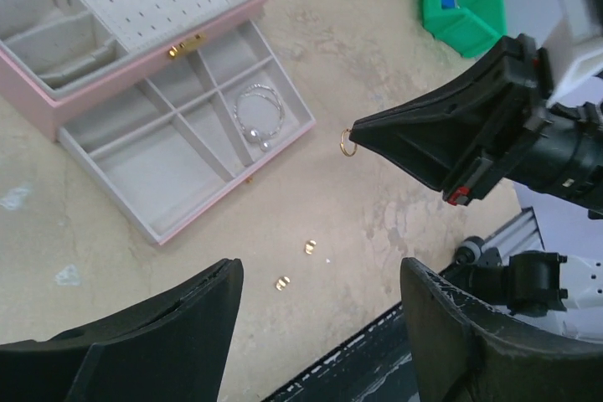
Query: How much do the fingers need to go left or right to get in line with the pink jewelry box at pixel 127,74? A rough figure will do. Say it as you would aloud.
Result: fifteen centimetres left
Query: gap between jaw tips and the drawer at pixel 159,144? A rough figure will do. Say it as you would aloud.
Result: twenty-five centimetres
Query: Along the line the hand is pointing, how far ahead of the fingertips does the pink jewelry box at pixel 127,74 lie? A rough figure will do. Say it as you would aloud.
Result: seventeen centimetres
